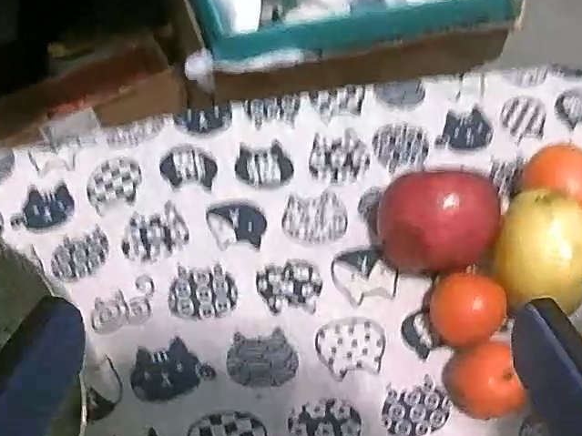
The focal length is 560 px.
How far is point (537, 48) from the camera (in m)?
1.07
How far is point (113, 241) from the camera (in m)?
0.33
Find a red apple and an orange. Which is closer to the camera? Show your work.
Red apple: pixel (437, 222), depth ~ 30.1 cm
Orange: pixel (564, 168), depth ~ 33.8 cm
Depths: 30.1 < 33.8
Closer: red apple
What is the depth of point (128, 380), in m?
0.28
